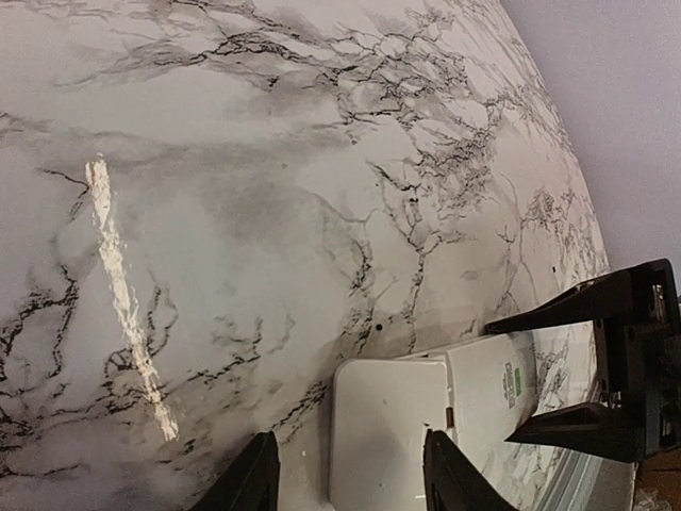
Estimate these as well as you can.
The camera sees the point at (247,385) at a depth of 9.8 centimetres.
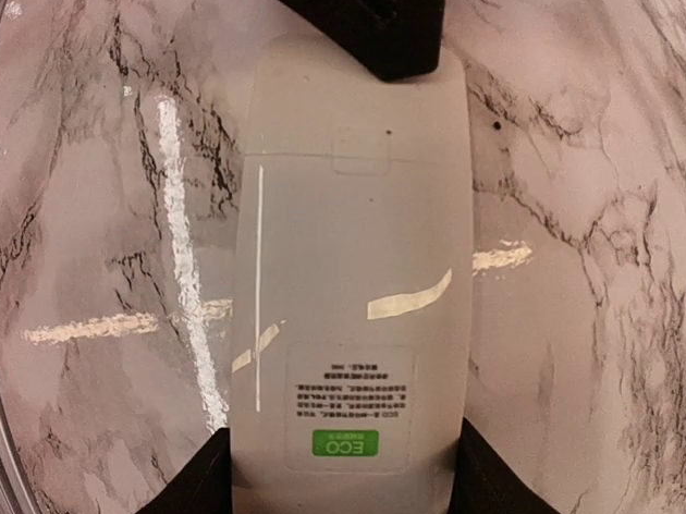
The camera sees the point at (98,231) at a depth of 9.6 centimetres.
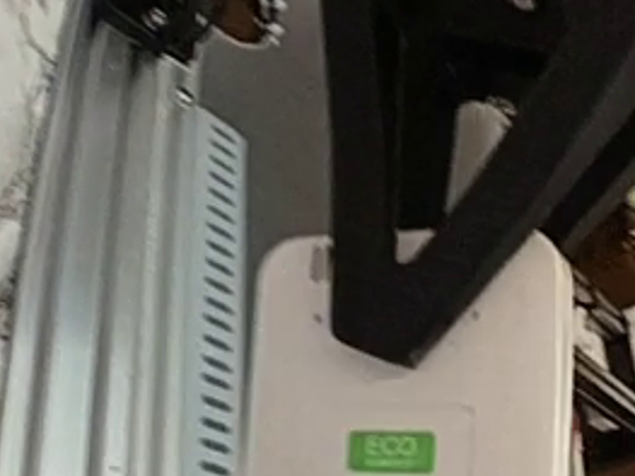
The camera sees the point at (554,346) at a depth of 12.2 centimetres.
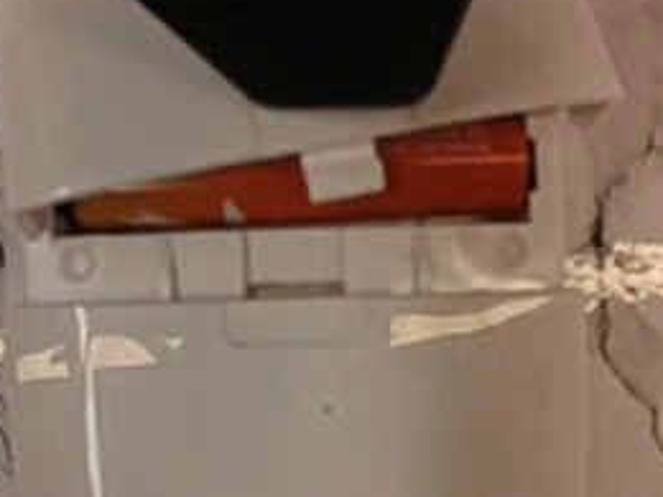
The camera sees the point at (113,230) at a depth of 7.8 centimetres.
